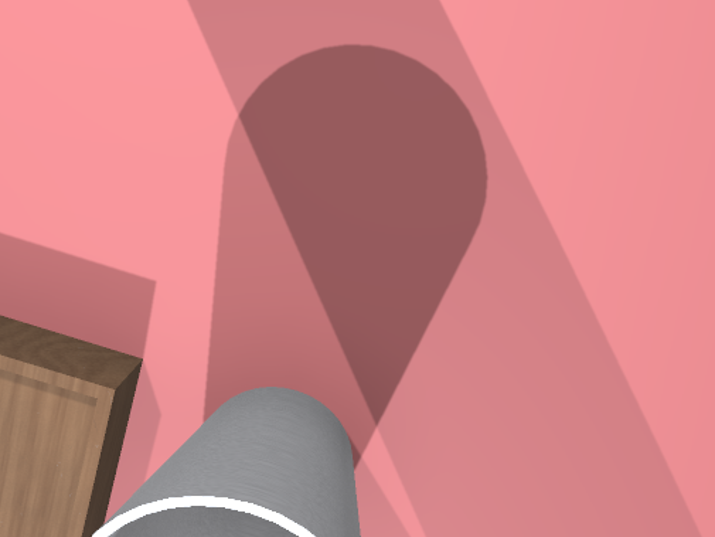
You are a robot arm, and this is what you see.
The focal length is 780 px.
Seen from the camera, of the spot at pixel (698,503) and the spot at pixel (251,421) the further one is the spot at pixel (698,503).
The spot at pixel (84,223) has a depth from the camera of 11.9 inches.
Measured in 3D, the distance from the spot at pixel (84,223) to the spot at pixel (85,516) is 4.4 inches.
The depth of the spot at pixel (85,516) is 11.8 inches.
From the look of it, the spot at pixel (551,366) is 11.9 inches from the camera.
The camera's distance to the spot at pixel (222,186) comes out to 11.6 inches.
